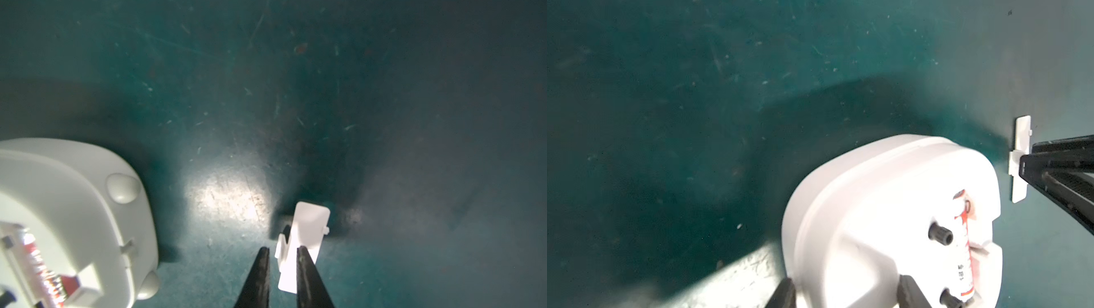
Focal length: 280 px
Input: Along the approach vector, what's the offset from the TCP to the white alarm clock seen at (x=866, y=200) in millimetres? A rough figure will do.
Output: Roughly 6 millimeters.
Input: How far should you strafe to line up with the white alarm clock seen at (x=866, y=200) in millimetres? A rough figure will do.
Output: Right 6 millimeters.
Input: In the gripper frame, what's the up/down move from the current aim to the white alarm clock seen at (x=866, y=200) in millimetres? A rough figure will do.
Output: Up 34 millimeters.
